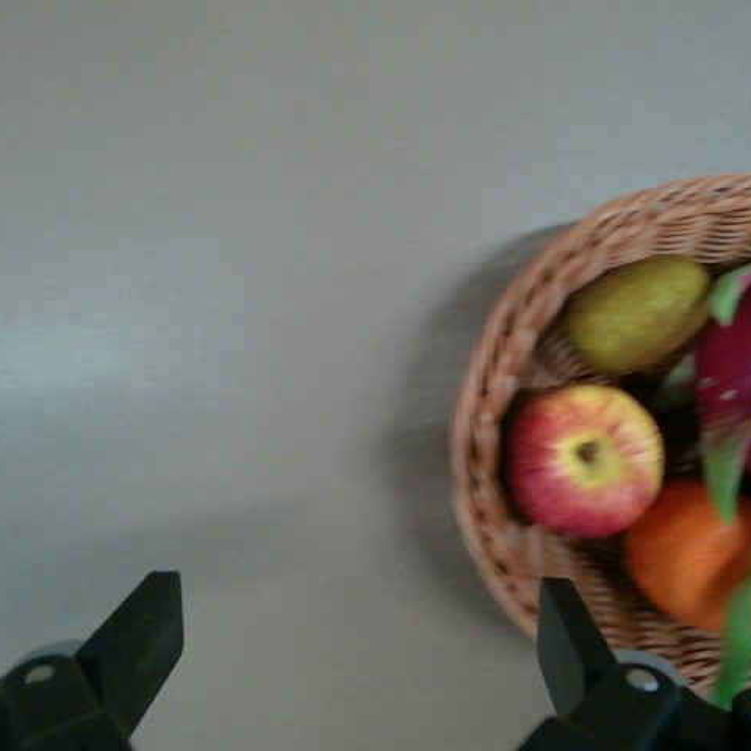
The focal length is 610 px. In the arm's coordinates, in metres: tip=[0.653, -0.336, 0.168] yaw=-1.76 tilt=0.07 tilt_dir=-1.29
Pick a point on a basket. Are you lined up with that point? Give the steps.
Basket: at (488, 391)
Spot straight below the gripper: (362, 477)
Offset right in the picture ≈ 0.056 m
Offset up in the picture ≈ 0.052 m
Picture right, in the arm's axes = (cos(yaw), sin(yaw)) = (cos(-1.76), sin(-1.76)) = (-0.188, -0.982)
Picture up, in the arm's axes = (-sin(yaw), cos(yaw)) = (0.982, -0.188)
Move = offset right · picture right + offset up · picture up = 0.056 · (-0.188, -0.982) + 0.052 · (0.982, -0.188) = (0.041, -0.065) m
Target = tip + move = (0.653, -0.336) + (0.041, -0.065) = (0.694, -0.401) m
Distance to move = √(0.041² + (-0.065)²) = 0.077 m
Lined up (within 0.02 m)? 0.077 ≥ 0.02, so no
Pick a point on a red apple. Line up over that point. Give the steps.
Red apple: at (584, 460)
Spot straight below the gripper: (362, 477)
Offset right in the picture ≈ 0.099 m
Offset up in the picture ≈ 0.020 m
Picture right, in the arm's axes = (cos(yaw), sin(yaw)) = (cos(-1.76), sin(-1.76)) = (-0.188, -0.982)
Picture up, in the arm's axes = (-sin(yaw), cos(yaw)) = (0.982, -0.188)
Move = offset right · picture right + offset up · picture up = 0.099 · (-0.188, -0.982) + 0.020 · (0.982, -0.188) = (0.001, -0.101) m
Target = tip + move = (0.653, -0.336) + (0.001, -0.101) = (0.654, -0.437) m
Distance to move = √(0.001² + (-0.101)²) = 0.101 m
Lined up to begin with (within 0.02 m)? 0.101 ≥ 0.02, so no
